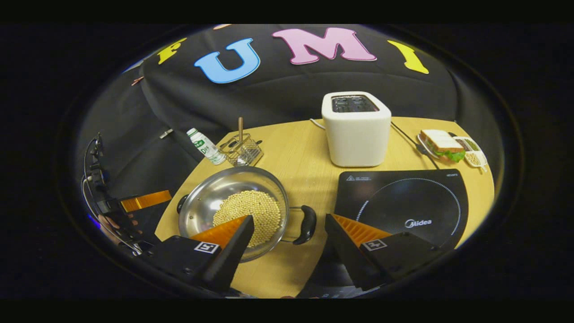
From this vantage point, how far off is pixel column 236, row 176?
(a) 33.4 centimeters (b) 50.4 centimeters
-> a
From this vantage point, how far off is pixel column 366, row 101?
(a) 39.0 centimeters (b) 23.3 centimeters
-> b
From this vantage point, how far off is pixel column 384, row 223?
(a) 3.9 centimeters (b) 9.2 centimeters (c) 6.0 centimeters (d) 14.1 centimeters
-> d
From this vantage point, how far off is pixel column 364, row 218?
(a) 16.4 centimeters (b) 11.5 centimeters (c) 23.4 centimeters (d) 33.4 centimeters
-> a
From this vantage point, how far off is pixel column 376, row 153?
(a) 44.3 centimeters (b) 24.0 centimeters (c) 13.0 centimeters
-> b
From this vantage point, how far off is pixel column 378, row 141?
(a) 21.3 centimeters (b) 10.8 centimeters
-> a
Find the distance between pixel column 248, row 170 and the camera.
(a) 31.7 centimeters (b) 88.0 centimeters (c) 52.8 centimeters
-> a
I'm wondering how far pixel column 376, row 153 is from pixel column 248, row 170.
(a) 29.9 centimeters (b) 62.3 centimeters
-> a
